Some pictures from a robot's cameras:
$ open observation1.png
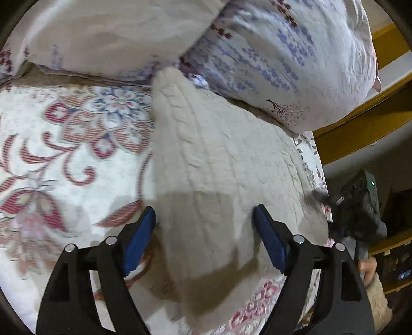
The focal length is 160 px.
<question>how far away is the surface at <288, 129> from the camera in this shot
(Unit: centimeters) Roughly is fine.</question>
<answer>33 centimeters.</answer>
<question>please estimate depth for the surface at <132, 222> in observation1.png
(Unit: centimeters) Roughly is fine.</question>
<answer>10 centimeters.</answer>
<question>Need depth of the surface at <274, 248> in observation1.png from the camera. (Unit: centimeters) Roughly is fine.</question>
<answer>8 centimeters.</answer>
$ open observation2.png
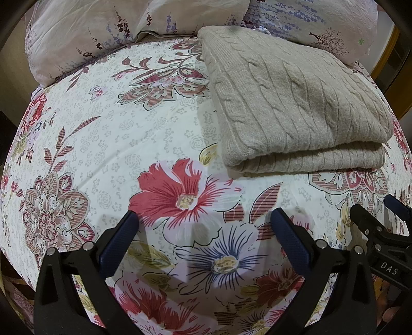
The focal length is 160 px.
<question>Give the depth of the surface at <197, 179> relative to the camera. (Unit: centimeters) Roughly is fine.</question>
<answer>11 centimeters.</answer>
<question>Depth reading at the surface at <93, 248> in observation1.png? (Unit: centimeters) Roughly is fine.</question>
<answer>6 centimeters.</answer>
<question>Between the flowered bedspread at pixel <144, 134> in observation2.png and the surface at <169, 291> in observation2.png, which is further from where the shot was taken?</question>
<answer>The flowered bedspread at pixel <144, 134> in observation2.png.</answer>
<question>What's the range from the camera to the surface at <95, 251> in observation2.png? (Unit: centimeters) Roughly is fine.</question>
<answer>5 centimeters.</answer>
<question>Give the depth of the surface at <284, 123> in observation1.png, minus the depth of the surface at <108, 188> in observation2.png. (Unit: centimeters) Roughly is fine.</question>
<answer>20 centimeters.</answer>
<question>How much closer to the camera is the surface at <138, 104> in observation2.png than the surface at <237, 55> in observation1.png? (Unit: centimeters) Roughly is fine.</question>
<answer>3 centimeters.</answer>
